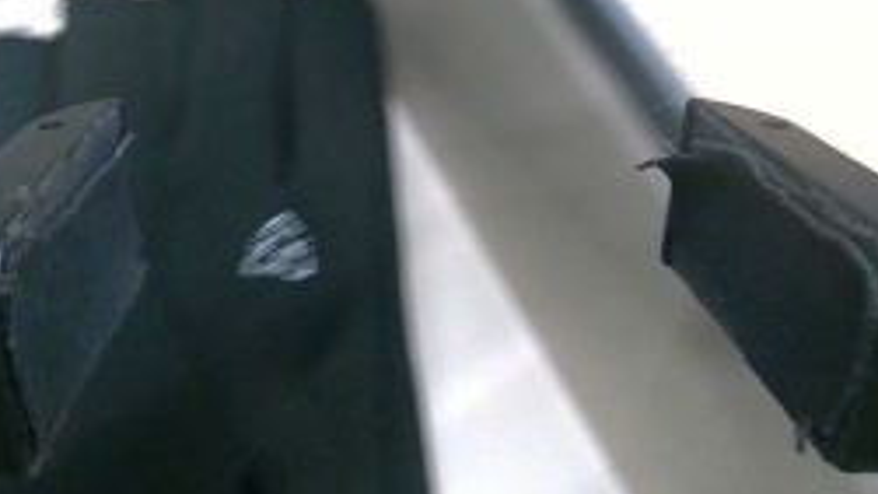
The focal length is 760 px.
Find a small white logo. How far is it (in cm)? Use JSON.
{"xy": [281, 254], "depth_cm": 20.7}
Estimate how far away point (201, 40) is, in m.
0.232
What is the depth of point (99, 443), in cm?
18.4
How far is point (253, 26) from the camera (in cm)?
23.6
